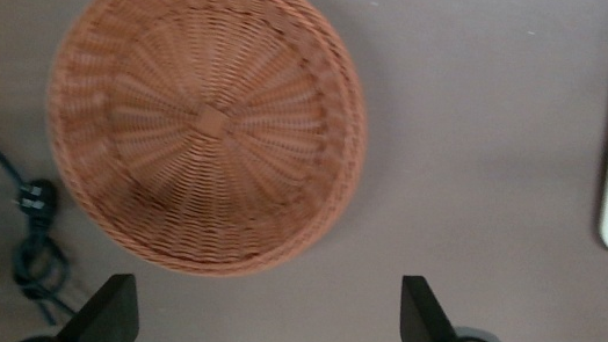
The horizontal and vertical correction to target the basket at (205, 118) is nine centimetres to the left and two centimetres up.
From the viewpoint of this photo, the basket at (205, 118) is forty-five centimetres away.
